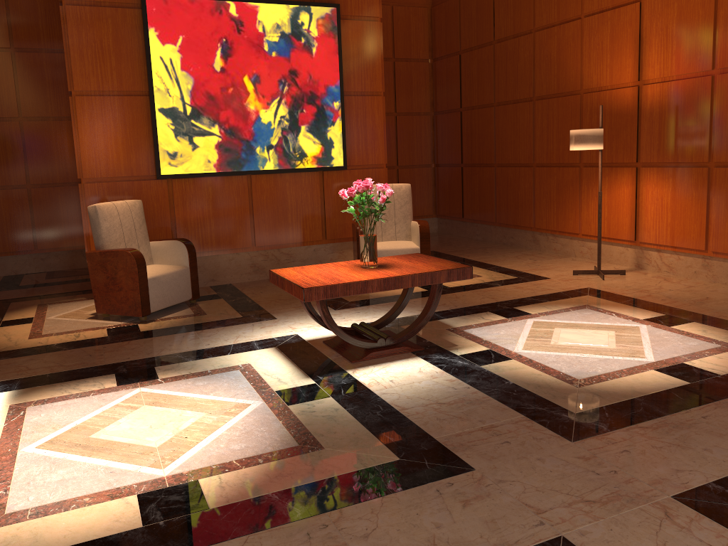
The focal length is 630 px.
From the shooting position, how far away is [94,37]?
5.79 meters

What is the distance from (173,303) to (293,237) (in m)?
1.72

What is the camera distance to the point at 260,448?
283 cm

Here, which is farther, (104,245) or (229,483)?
(104,245)

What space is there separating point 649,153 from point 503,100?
244 cm

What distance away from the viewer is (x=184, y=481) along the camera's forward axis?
2560 mm

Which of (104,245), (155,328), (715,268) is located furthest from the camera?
(715,268)

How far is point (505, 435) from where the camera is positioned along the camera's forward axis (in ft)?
9.36

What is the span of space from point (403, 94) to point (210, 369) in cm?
661

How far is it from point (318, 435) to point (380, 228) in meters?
3.84

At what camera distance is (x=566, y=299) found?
210 inches

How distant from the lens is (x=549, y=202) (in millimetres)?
7594

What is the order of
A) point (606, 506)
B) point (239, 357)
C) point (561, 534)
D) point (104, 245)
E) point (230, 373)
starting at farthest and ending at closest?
point (104, 245)
point (239, 357)
point (230, 373)
point (606, 506)
point (561, 534)

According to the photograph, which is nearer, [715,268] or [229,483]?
[229,483]

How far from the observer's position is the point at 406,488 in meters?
2.44

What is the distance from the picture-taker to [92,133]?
5.88m

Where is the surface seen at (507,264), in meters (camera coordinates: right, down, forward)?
(1.61, 0.19, 7.05)

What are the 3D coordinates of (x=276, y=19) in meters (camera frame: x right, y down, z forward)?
(-0.89, -2.32, 6.39)

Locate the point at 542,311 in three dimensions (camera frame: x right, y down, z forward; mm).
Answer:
(1417, 501, 4994)

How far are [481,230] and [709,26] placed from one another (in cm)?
413

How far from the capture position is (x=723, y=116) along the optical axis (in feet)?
17.9

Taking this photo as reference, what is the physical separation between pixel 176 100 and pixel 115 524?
461cm

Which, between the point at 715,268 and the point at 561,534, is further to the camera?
the point at 715,268
